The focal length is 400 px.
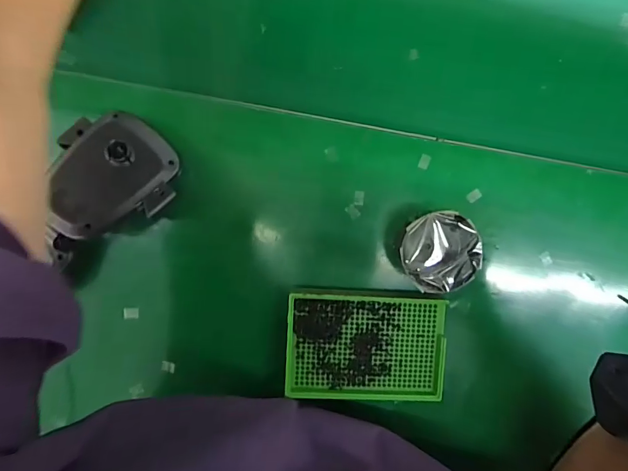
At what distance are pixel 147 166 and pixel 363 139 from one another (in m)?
0.18

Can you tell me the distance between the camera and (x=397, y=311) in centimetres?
34.8

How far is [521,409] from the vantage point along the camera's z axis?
0.35 m

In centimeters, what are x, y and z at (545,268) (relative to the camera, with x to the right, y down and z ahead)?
(21.4, 3.1, 34.9)

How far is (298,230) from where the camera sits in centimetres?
36.9

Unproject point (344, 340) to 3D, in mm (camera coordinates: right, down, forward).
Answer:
(28, 92, 350)

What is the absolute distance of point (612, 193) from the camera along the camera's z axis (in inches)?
13.43

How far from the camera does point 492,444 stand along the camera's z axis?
0.35 meters

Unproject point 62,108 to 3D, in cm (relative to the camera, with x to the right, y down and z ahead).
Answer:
(-18.8, -9.6, 32.4)

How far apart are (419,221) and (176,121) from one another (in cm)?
22.3

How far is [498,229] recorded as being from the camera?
1.176 feet

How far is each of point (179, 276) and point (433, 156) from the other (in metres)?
0.26

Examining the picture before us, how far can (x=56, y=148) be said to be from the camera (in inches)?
12.92

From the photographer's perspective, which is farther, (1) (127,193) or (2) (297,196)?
(2) (297,196)

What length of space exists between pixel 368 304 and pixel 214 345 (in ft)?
0.51

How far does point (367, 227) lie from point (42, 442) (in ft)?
0.85

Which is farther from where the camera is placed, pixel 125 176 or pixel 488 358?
pixel 488 358

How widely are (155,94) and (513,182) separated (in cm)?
32.0

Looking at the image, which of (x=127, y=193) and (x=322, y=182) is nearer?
(x=127, y=193)

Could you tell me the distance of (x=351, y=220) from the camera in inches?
13.98

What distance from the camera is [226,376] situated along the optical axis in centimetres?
38.7
